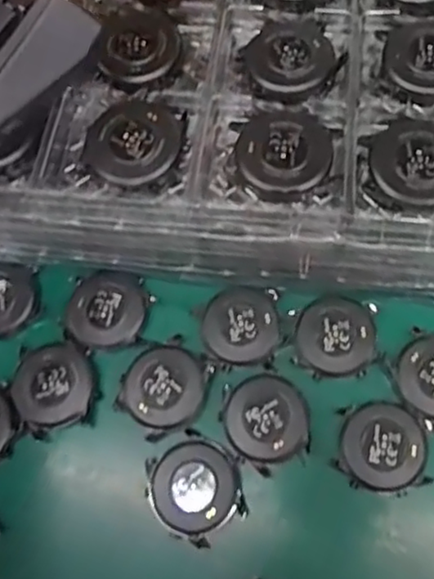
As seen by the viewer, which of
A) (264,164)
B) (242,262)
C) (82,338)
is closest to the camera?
(264,164)

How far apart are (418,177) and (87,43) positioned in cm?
15.6

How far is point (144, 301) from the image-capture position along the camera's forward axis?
0.380 metres

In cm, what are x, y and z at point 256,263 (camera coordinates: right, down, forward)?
(2.1, -1.4, 34.0)

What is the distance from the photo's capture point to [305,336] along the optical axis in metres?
0.357

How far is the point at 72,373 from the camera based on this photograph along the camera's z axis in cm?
36.8

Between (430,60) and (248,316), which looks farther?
(248,316)

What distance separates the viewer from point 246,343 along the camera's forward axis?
0.360 m

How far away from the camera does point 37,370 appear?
37.2 cm

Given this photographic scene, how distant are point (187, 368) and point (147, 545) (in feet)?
0.694

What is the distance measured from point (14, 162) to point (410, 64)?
0.196 meters

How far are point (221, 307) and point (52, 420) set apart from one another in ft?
0.353

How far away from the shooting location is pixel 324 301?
0.360m

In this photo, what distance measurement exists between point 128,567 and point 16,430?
0.191 meters

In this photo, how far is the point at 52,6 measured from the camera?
0.258 metres

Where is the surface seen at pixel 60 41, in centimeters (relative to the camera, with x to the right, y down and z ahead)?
(-6.5, -10.3, 26.3)

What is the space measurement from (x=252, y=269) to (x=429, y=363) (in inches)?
4.24

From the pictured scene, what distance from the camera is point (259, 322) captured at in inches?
14.27

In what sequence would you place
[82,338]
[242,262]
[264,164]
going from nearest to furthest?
[264,164] → [242,262] → [82,338]

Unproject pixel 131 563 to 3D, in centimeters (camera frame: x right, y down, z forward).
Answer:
(-6.0, 19.8, 50.3)

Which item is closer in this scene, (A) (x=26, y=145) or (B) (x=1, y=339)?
(A) (x=26, y=145)

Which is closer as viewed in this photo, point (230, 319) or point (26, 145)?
point (26, 145)

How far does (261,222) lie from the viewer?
0.287m
